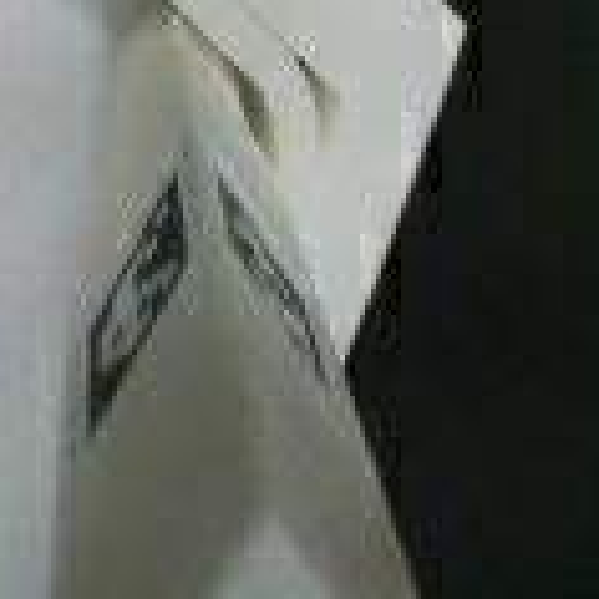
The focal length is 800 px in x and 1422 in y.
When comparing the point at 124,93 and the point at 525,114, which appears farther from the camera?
the point at 525,114

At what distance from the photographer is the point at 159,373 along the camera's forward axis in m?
0.095

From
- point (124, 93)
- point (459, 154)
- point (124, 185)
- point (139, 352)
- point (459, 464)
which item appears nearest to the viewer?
point (139, 352)

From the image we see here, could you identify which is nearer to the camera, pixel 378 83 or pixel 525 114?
pixel 378 83

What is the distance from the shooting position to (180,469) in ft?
0.266

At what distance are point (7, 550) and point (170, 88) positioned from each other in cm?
10.4

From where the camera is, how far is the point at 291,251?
5.51 inches

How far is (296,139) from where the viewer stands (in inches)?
6.74

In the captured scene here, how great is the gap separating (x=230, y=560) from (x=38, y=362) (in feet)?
0.472

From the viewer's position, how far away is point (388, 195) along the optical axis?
0.592ft

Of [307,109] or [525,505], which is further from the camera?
[525,505]

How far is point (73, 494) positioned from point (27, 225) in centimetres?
10.1

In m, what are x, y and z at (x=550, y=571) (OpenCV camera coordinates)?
(0.075, 0.045, 0.249)

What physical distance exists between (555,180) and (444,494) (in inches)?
2.31

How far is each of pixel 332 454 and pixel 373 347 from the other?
0.415 feet

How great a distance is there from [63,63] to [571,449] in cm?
15.5

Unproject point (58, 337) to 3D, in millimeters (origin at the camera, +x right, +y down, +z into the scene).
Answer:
(-61, 5, 198)

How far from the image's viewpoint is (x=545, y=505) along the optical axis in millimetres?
243

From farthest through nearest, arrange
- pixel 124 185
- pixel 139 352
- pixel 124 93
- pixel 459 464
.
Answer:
1. pixel 459 464
2. pixel 124 93
3. pixel 124 185
4. pixel 139 352

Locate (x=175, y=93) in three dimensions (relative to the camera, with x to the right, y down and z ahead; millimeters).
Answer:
(-22, -20, 138)

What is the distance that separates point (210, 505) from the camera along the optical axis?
7.4 cm

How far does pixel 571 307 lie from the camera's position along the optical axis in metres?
0.228

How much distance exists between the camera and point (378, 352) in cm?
22.0
